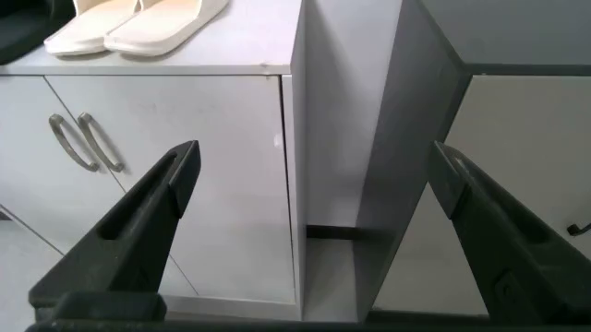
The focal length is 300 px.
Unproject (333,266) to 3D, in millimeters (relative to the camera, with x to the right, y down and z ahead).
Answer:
(136, 347, 1025)

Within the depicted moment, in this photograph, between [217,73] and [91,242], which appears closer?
[91,242]

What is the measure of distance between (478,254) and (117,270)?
3.89 inches

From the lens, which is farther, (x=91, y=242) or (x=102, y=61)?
(x=102, y=61)

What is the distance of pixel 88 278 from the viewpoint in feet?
0.211

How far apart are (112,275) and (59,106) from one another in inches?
17.79

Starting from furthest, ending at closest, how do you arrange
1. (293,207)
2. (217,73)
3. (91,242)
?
(293,207), (217,73), (91,242)

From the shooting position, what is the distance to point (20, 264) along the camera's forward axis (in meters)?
0.981

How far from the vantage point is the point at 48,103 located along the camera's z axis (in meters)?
0.404

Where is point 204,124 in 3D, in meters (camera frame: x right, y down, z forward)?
(-0.125, -0.057, 0.421)

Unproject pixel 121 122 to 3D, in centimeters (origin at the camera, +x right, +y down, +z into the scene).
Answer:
(-24.5, -6.2, 42.4)

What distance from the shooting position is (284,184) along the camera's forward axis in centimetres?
51.5

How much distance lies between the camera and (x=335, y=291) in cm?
98.0

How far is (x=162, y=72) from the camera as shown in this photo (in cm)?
35.9

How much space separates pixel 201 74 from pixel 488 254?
347mm

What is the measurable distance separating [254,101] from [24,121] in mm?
345

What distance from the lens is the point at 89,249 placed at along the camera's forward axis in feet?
0.235

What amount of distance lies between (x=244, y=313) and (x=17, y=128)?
2.485ft

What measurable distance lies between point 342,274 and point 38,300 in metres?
1.034

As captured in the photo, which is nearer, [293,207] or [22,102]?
[22,102]

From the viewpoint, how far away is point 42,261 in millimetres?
988

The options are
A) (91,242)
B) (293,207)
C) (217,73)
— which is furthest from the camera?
(293,207)

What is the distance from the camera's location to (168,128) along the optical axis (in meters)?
0.431
